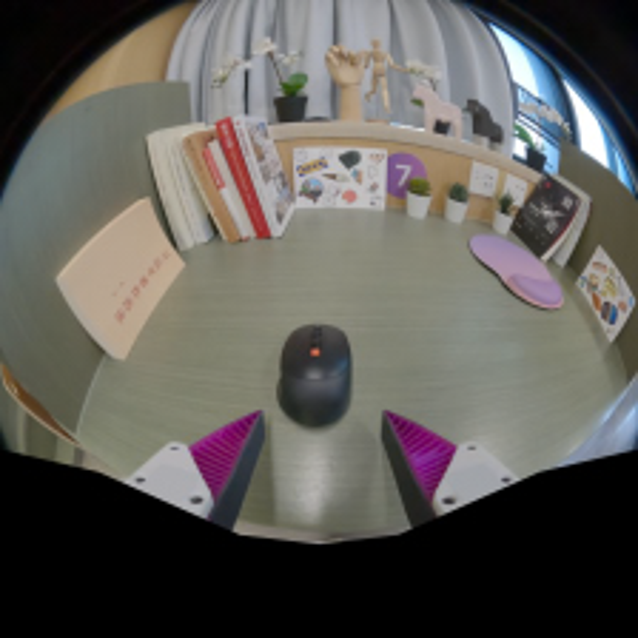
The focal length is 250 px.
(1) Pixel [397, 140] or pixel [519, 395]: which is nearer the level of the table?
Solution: pixel [519, 395]
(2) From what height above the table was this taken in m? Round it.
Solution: 0.21 metres
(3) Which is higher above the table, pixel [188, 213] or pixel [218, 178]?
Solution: pixel [218, 178]
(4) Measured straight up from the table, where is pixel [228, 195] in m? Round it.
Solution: 0.10 metres
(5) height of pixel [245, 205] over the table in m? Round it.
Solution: 0.07 metres
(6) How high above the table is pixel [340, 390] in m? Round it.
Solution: 0.02 metres
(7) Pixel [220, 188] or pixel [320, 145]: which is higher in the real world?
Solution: pixel [320, 145]
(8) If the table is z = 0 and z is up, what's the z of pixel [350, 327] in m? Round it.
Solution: 0.00 metres
